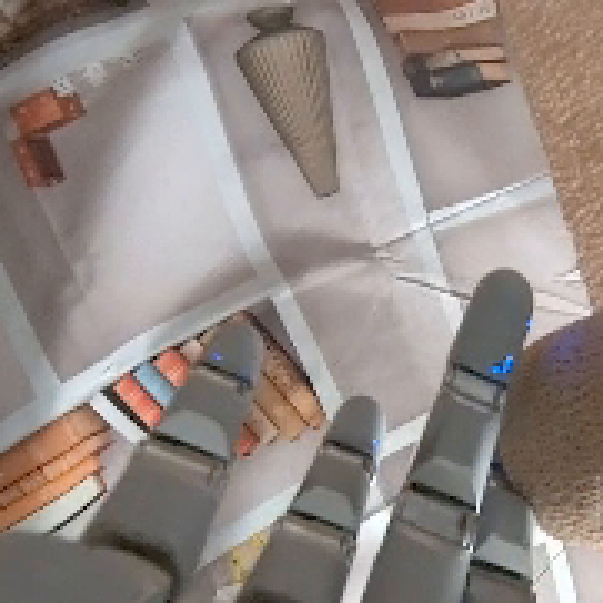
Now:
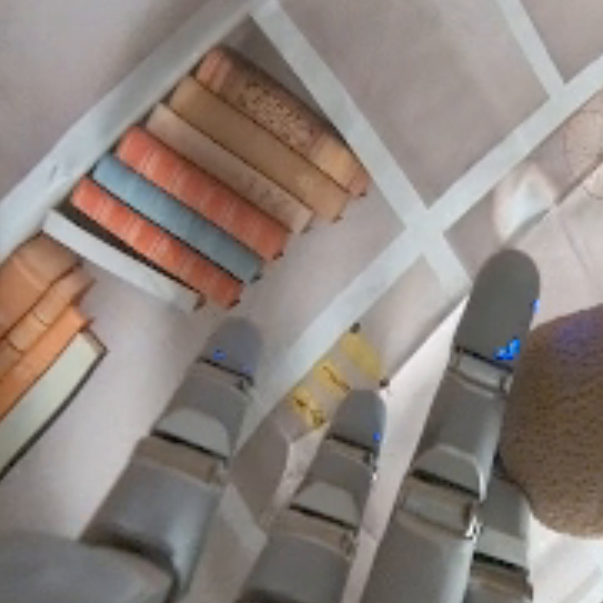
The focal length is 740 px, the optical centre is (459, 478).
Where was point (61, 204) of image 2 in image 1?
[106, 389]
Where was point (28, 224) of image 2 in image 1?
[80, 398]
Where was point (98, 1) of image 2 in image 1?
[170, 269]
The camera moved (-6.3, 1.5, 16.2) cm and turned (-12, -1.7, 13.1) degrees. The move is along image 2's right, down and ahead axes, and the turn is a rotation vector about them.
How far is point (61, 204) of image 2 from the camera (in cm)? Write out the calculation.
Match in image 1: (106, 389)
Lens distortion: small, but non-square pixels can throw off triangulation
Depth by eye ≈ 38.8 cm
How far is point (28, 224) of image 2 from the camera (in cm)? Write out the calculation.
Match in image 1: (80, 398)
Lens distortion: small, but non-square pixels can throw off triangulation
Depth by eye ≈ 37.5 cm
